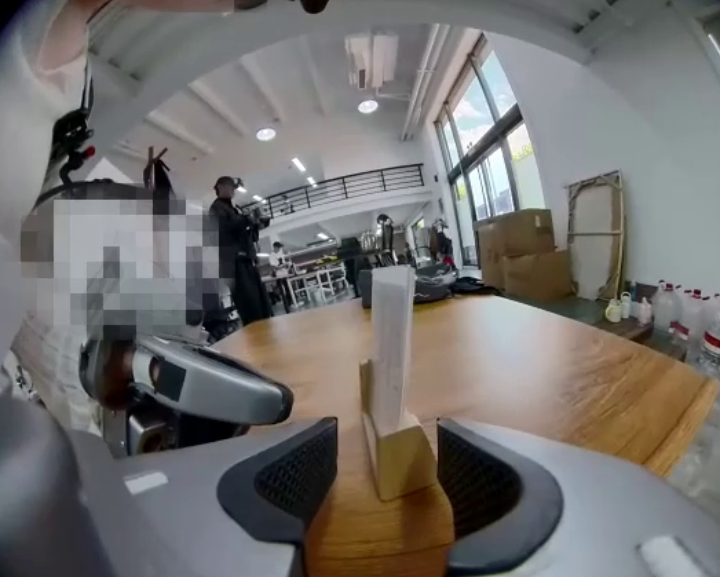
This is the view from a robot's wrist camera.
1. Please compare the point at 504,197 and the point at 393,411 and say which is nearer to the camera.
the point at 393,411
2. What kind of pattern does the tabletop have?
wood grain
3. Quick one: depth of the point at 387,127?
5.62 m
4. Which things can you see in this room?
A table with a small wooden piece holding a pale upright slab, gripper jaws, cardboard boxes, plastic bottles, a tall window, a railing and people in the background.
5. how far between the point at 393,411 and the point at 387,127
7.49 m
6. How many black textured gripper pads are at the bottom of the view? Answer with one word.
Two
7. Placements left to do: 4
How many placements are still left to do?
4 placements
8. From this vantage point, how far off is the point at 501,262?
2.27 m
